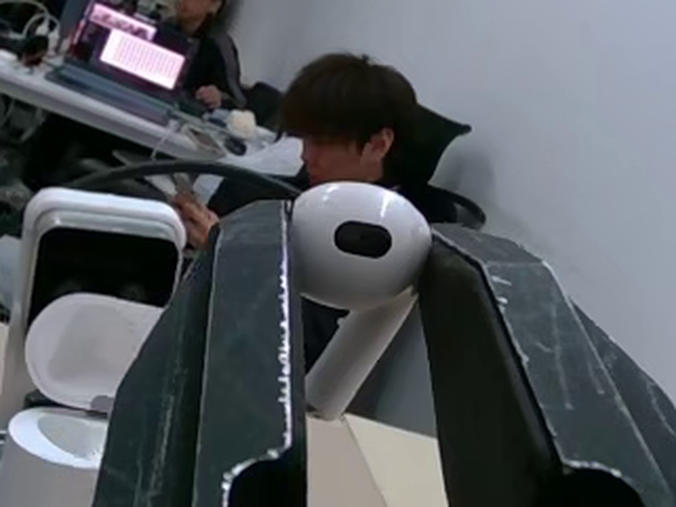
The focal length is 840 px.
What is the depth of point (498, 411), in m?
0.07
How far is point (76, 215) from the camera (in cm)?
22.8
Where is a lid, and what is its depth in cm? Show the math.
Location: (87, 337)
Edge pixels: (53, 400), (107, 298)
Size in the image = √((107 − 53)² + (400 − 298)²) = 115 px
True size ≈ 3.1 cm
Distance = focal length × true size / size in the image = 840 × 3.1 / 115 = 22.6 cm
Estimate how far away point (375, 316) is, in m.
0.11
